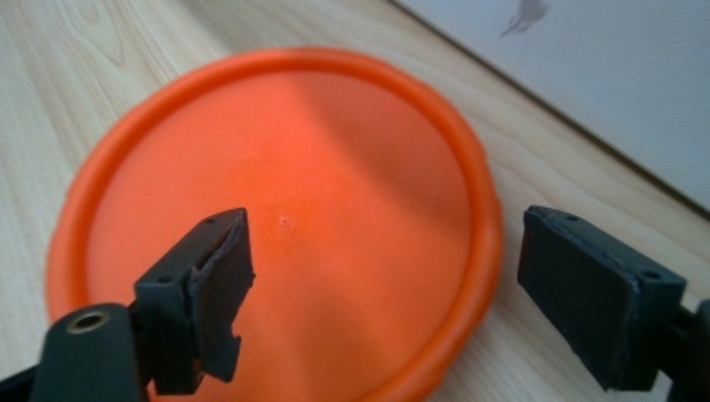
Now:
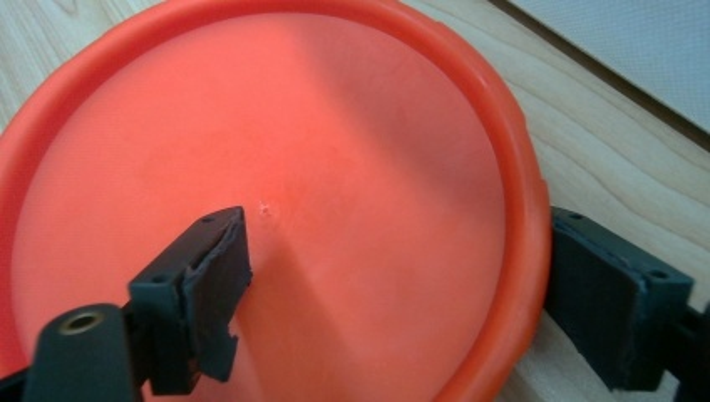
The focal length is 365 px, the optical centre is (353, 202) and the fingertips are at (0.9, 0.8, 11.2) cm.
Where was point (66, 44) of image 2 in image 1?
[115, 89]
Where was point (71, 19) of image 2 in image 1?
[119, 69]
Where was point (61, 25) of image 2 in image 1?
[111, 75]
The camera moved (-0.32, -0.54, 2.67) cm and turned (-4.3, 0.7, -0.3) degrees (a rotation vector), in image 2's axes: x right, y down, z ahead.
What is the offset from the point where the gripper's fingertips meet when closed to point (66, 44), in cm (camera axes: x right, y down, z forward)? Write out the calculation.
Match in image 1: (115, 89)
Lens distortion: small
With the camera's turn undone = (115, 89) rotated by (4.3, -0.7, 0.3) degrees = (103, 56)
Parallax in x = 103 - 66 = 37 px
Pixels from centre = 103 - 353 = -250 px
Depth = (focal length · move right - pixels from centre · move ahead) / parallax = (365 · (-0.32) - (-250) · 2.67) / 37 = (-116.8 - (-667.5)) / 37 = 550.7 / 37 = 14.9 cm
Right of the camera ≈ -11.9 cm
Down from the camera ≈ -6.5 cm
Offset = (right, down, depth) - fingertips = (-11.9, -6.5, 14.9) - (0.9, 0.8, 11.2) = (-12.8, -7.3, 3.7) cm
If I closed now, would that point be between the fingertips? no
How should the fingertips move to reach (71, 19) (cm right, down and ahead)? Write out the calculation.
Match in image 1: (119, 69)
Lens distortion: small
With the camera's turn undone = (119, 69) rotated by (4.3, -0.7, 0.3) degrees = (106, 34)
Parallax in x = 106 - 71 = 35 px
Pixels from centre = 106 - 353 = -247 px
Depth = (focal length · move right - pixels from centre · move ahead) / parallax = (365 · (-0.32) - (-247) · 2.67) / 35 = (-116.8 - (-659.49)) / 35 = 542.69 / 35 = 15.5 cm
Right of the camera ≈ -12.1 cm
Down from the camera ≈ -7.9 cm
Offset = (right, down, depth) - fingertips = (-12.1, -7.9, 15.5) - (0.9, 0.8, 11.2) = (-13.0, -8.7, 4.3) cm
If I closed now, would that point be between the fingertips? no
